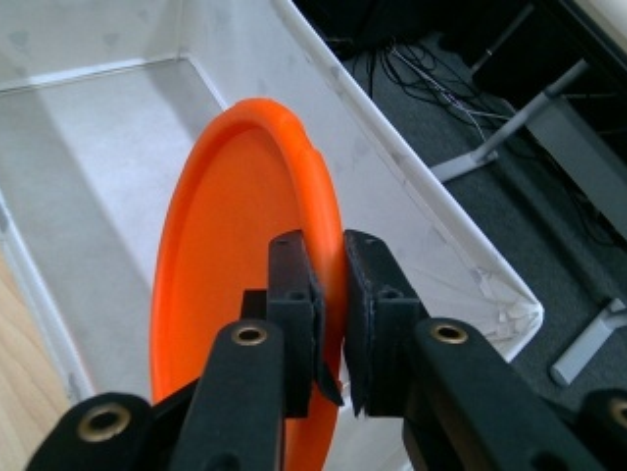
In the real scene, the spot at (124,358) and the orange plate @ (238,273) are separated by 0.228m, point to point.
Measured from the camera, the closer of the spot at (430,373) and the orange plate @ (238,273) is the spot at (430,373).
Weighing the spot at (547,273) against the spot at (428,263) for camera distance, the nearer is the spot at (428,263).
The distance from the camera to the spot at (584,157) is 1.424m.
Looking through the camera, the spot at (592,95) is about 1.495m away.
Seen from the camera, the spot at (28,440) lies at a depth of 0.312m.
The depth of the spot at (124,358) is 0.361m.
